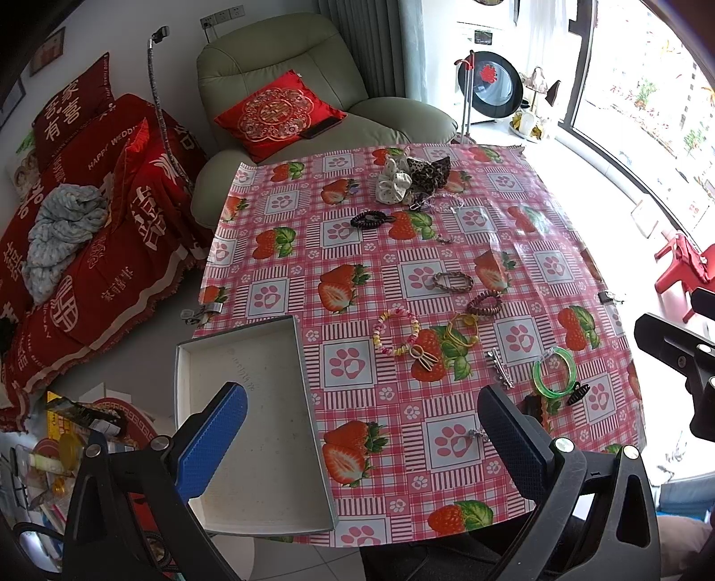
Is pixel (x=150, y=342) or is pixel (x=446, y=464) the farther one from the camera? Answer in a sentence. Pixel (x=150, y=342), it's more distant.
Is pixel (x=316, y=482) or is pixel (x=400, y=250) the farther one from the camera? Answer in a sentence. Pixel (x=400, y=250), it's more distant.
Is pixel (x=128, y=321) or is pixel (x=231, y=490) the farther one from the camera? Answer in a sentence. Pixel (x=128, y=321), it's more distant.
Please tell me the depth of pixel (x=414, y=400) as seen from the camera. No need to be exact. Tell me briefly. Looks like 34 centimeters.
Calculate the distance from pixel (x=231, y=490) to pixel (x=400, y=250). No need to be exact. Answer in a sentence. That's roughly 46 centimeters.
What's the spatial distance between pixel (x=128, y=321) and pixel (x=316, y=482)? No need to be exact. Tell me briefly. Close to 126 centimeters.
